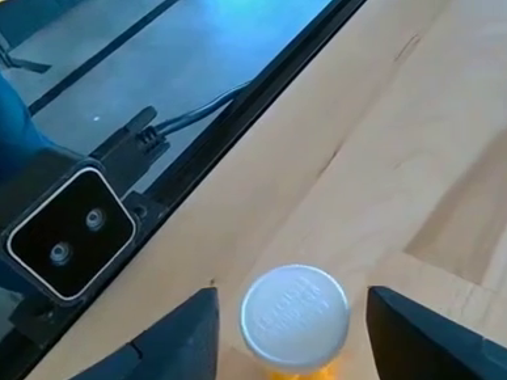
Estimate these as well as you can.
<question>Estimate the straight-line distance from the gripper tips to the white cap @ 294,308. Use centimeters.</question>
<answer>Distance is 0.6 cm.</answer>
